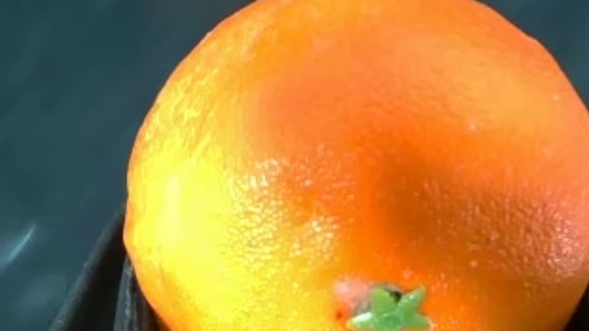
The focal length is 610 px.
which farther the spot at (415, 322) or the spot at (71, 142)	The spot at (71, 142).
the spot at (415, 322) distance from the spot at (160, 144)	4.1 cm.
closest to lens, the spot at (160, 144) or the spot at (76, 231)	The spot at (160, 144).
